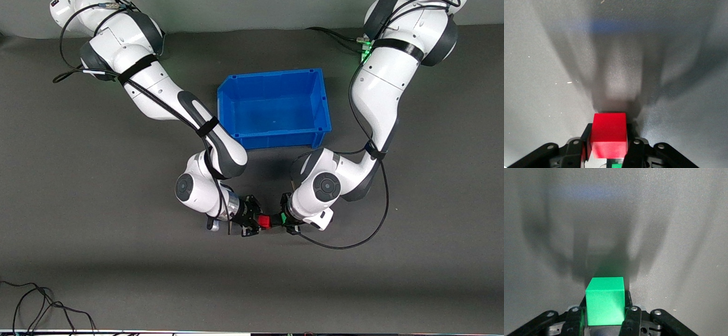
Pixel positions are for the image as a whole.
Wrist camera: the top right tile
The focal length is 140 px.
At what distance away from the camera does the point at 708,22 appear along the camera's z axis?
0.09 meters

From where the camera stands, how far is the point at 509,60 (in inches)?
4.96

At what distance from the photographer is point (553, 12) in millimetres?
94

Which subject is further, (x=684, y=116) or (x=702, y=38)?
(x=684, y=116)

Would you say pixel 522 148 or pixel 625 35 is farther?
pixel 522 148

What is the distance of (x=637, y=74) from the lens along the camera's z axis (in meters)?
0.12

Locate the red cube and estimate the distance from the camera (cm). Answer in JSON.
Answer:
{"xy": [609, 134], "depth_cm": 13.0}

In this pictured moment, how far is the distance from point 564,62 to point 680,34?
0.10 meters

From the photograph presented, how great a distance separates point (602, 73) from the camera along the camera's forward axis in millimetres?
125

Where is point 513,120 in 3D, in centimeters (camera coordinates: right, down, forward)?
(-14.8, 5.3, 19.8)

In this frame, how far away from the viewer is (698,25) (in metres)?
0.09

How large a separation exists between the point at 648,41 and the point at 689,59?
0.118ft

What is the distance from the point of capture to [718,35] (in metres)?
0.09

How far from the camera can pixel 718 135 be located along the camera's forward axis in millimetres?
174

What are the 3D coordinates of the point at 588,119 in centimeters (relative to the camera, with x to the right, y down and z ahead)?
(-3.5, 4.6, 17.7)

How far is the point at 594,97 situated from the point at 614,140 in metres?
0.05

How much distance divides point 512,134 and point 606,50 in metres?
0.23

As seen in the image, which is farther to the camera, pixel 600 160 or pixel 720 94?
pixel 600 160
